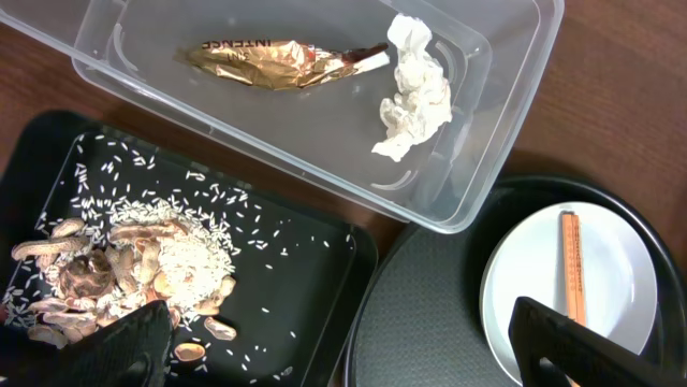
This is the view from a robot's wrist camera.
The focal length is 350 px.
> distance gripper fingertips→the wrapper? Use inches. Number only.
9.3
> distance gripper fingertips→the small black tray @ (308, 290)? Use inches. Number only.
8.8
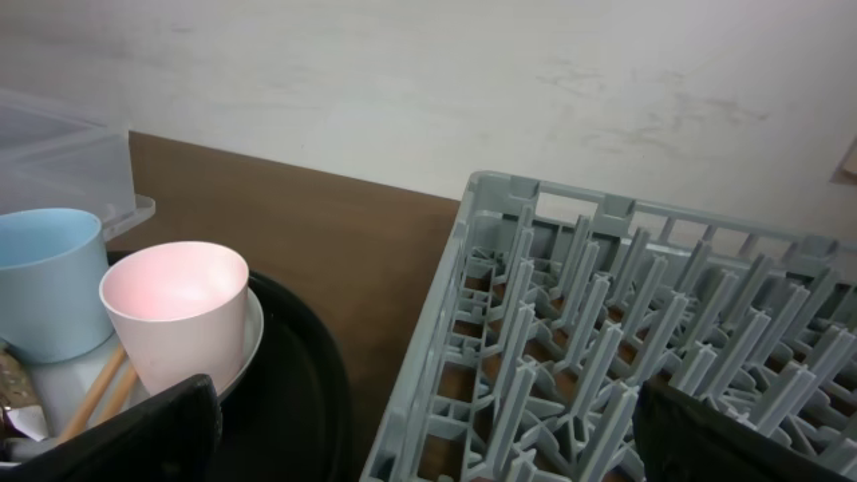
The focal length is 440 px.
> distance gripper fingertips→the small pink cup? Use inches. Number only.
9.6
